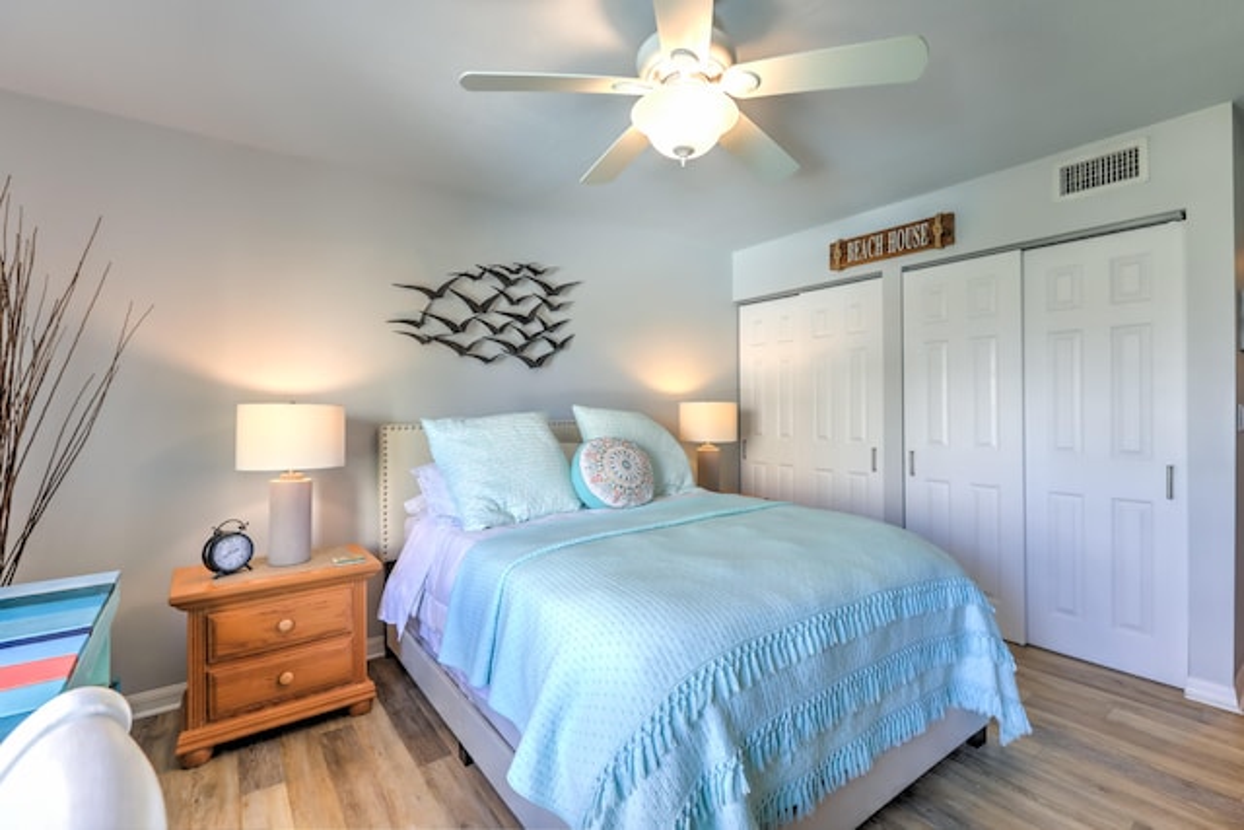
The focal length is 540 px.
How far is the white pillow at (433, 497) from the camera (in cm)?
232.0
